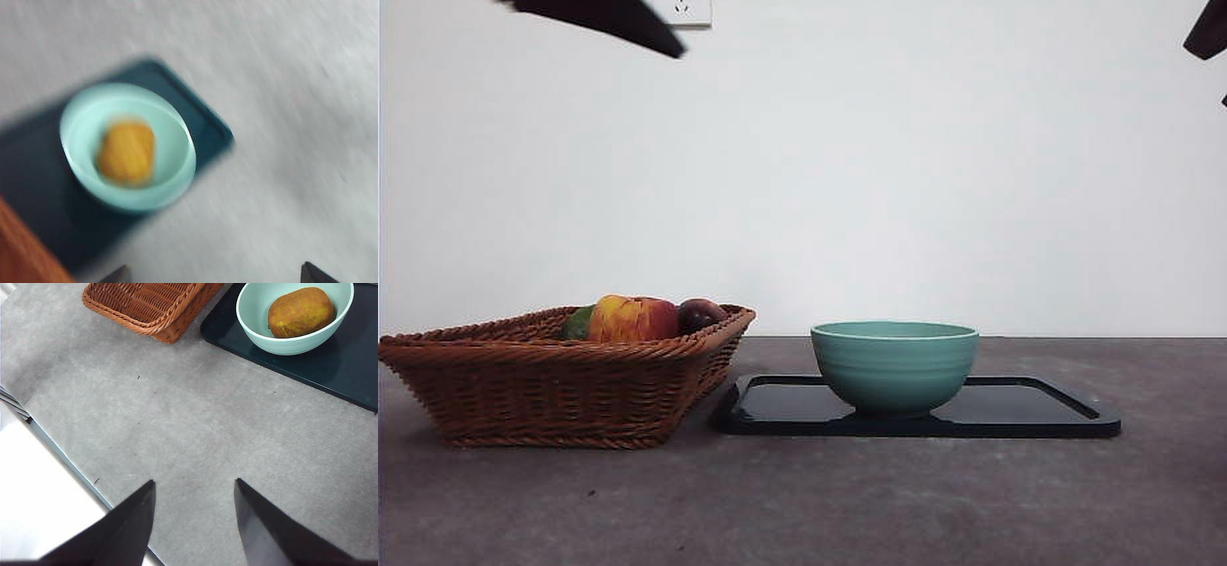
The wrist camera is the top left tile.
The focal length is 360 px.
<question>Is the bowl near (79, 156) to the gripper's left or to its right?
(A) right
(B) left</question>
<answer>B</answer>
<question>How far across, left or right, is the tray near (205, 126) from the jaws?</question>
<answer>left 17 mm</answer>
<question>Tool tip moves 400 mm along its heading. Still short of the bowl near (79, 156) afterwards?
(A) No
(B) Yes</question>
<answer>A</answer>
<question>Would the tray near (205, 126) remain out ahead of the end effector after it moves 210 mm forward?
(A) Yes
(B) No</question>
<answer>A</answer>
